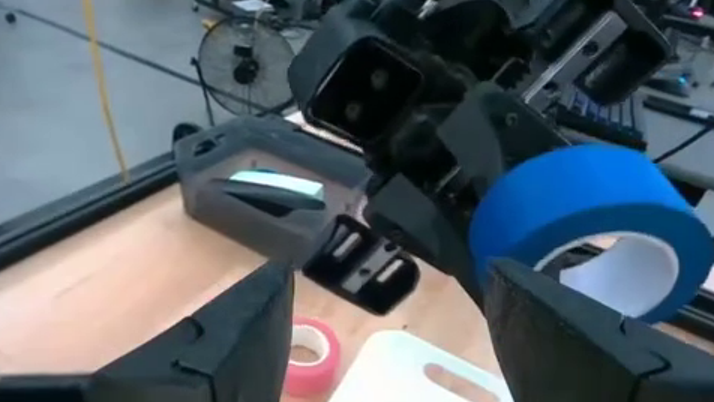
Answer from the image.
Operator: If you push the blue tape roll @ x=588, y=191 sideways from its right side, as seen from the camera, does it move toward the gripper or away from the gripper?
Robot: toward the gripper
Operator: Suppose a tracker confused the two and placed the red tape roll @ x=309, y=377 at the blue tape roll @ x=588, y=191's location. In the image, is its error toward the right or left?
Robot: right
